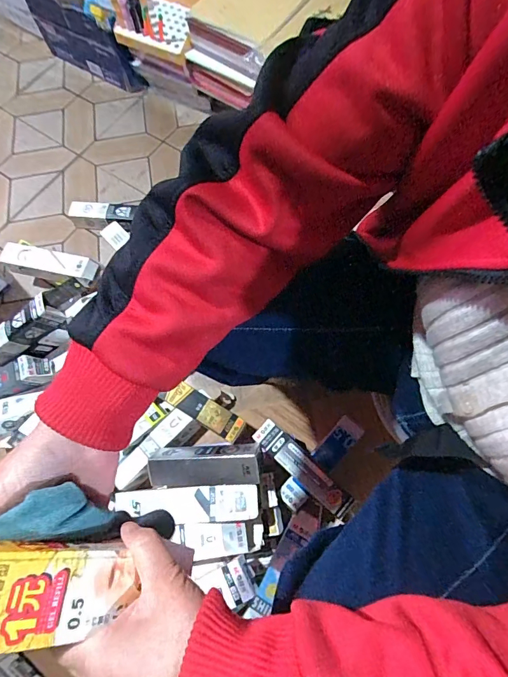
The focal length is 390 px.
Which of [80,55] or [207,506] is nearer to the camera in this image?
[207,506]

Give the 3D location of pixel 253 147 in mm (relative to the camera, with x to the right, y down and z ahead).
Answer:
(0, -113, 230)

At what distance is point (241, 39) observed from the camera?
763 millimetres

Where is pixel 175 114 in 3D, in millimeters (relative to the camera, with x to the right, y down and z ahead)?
(-196, -559, 971)

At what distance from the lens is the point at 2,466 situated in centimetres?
26.2

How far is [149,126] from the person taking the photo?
973 mm

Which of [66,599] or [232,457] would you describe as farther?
[232,457]

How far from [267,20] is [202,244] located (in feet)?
2.383

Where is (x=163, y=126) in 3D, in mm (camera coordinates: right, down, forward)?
(-231, -539, 991)

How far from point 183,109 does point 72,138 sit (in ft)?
0.928

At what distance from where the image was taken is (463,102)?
0.603ft

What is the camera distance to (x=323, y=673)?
20.8 cm

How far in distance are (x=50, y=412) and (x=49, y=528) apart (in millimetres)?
74

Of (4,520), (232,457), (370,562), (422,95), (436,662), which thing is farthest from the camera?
(232,457)

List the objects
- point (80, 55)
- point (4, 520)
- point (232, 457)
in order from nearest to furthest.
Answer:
point (4, 520)
point (232, 457)
point (80, 55)

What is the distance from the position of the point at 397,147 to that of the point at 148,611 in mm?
314

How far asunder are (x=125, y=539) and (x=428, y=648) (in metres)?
0.200

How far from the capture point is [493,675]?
0.209 m

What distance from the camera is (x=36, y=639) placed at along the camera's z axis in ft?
0.722

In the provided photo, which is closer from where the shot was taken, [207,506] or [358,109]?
[358,109]

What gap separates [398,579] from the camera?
12.57 inches

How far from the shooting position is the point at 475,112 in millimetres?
187

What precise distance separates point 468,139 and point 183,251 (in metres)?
0.175
